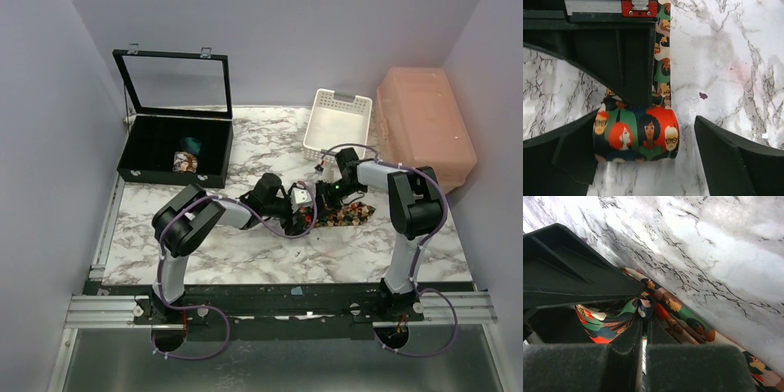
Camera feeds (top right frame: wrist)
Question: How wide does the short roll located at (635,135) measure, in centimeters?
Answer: 4.3 centimeters

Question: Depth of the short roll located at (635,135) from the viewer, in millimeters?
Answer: 118 millimeters

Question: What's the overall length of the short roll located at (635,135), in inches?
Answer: 2.5 inches

